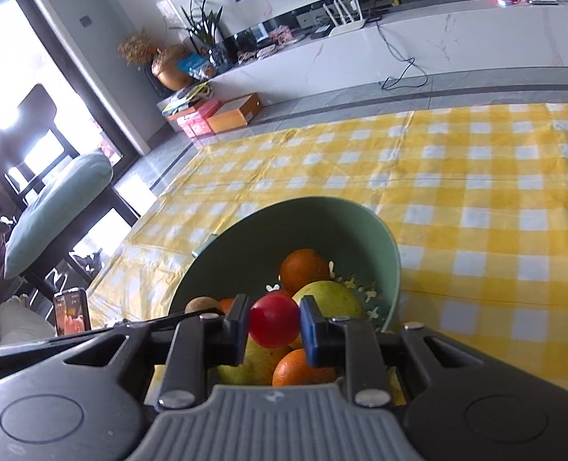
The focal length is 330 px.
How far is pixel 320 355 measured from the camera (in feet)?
0.31

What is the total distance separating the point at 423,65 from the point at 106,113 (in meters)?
2.36

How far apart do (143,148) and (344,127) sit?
2.45 m

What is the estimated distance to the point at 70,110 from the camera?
2143 millimetres

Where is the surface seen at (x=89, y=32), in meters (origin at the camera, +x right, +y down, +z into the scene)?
(-1.547, -1.582, 1.975)

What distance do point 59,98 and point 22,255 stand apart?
201.3 cm

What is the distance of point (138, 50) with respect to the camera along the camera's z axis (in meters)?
2.03

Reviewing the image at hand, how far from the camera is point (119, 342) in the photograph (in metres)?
0.08

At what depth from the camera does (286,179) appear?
49.4 cm

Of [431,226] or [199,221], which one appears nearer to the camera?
[431,226]

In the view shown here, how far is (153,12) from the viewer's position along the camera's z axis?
6.508 feet

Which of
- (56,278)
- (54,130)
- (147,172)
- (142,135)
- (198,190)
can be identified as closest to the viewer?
(198,190)

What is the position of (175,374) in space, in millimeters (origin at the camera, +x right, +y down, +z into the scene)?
(-23, 31, 65)

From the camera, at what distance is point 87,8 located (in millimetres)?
1899

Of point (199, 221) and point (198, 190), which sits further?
point (198, 190)

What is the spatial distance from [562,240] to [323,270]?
232mm

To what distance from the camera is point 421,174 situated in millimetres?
371

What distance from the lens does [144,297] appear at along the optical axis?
44.7 centimetres

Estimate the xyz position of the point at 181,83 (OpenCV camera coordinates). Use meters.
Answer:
(-0.724, -1.039, 2.114)

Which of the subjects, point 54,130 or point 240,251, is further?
point 54,130

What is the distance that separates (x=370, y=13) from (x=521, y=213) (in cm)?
166.3

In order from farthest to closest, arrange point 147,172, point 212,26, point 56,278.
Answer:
point 147,172, point 212,26, point 56,278

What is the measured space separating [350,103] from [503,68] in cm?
80.2
